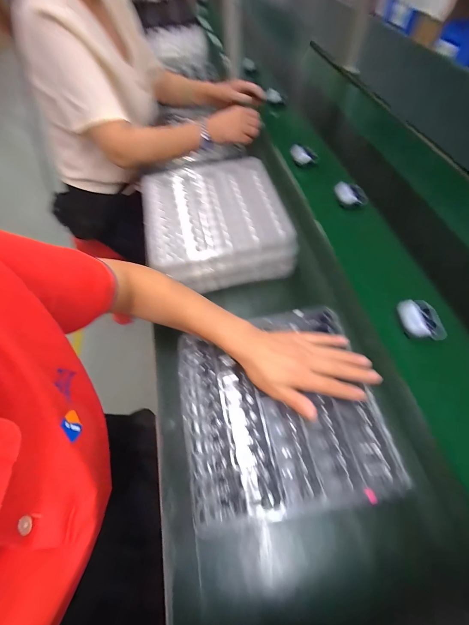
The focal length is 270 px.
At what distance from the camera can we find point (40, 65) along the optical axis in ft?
1.83

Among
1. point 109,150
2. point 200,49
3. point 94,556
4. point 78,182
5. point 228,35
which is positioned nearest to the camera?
point 94,556

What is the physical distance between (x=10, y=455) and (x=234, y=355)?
0.24 meters

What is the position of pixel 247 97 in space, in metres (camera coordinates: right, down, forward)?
(0.037, -0.624, 0.774)

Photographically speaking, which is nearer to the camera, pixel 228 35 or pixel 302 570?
pixel 302 570

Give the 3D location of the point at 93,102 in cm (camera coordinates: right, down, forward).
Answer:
(-30.4, -45.2, 57.5)

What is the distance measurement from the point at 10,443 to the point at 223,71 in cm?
136.3

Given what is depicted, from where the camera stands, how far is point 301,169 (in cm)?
75.7

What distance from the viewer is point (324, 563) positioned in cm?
31.5

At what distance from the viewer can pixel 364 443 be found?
350mm

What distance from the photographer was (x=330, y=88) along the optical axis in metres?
1.16

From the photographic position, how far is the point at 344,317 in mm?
498

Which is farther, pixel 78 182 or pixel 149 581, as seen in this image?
pixel 78 182

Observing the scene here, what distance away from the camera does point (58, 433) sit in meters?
0.22

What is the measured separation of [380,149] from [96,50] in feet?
2.92

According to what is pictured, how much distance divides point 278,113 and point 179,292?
34.58 inches

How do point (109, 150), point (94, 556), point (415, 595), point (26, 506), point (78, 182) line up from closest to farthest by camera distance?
point (26, 506), point (415, 595), point (94, 556), point (109, 150), point (78, 182)

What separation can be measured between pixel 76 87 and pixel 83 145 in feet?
0.65

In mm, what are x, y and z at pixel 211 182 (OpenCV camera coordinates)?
(-50, -281, 577)

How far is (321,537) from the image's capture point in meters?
0.33

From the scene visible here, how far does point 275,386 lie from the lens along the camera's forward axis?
35.1 cm

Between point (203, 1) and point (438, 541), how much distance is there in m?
2.48

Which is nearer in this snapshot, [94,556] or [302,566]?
[302,566]
